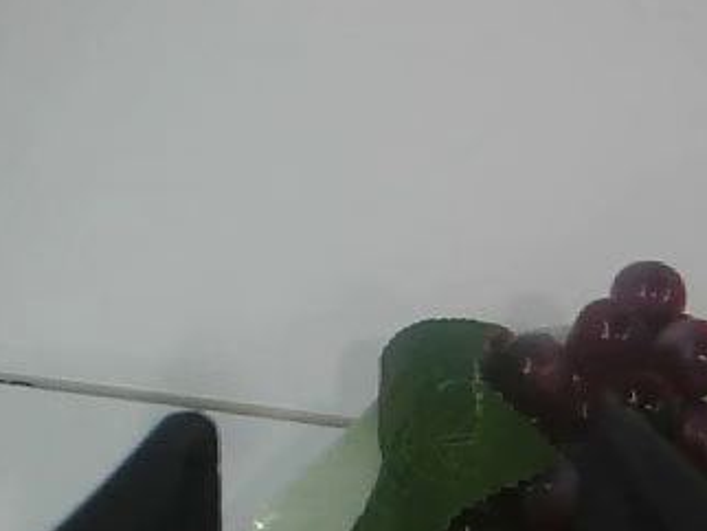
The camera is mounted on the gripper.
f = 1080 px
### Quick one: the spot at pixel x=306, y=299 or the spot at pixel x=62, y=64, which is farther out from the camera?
spot at pixel x=62, y=64

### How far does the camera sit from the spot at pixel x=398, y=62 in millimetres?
469

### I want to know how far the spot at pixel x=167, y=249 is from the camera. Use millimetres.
402

